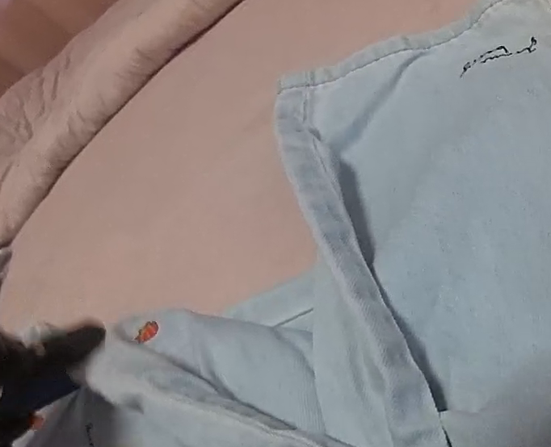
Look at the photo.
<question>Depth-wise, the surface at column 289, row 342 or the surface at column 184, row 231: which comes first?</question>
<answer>surface at column 289, row 342</answer>
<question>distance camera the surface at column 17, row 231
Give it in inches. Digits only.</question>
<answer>34.6</answer>
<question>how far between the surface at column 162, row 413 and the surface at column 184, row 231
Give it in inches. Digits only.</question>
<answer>6.4</answer>
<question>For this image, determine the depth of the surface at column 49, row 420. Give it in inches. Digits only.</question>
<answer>9.0</answer>
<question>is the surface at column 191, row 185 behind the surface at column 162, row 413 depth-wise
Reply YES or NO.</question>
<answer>YES</answer>
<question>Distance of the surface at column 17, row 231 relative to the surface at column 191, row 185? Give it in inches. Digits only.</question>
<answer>26.9</answer>
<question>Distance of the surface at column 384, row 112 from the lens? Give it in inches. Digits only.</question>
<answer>8.4</answer>
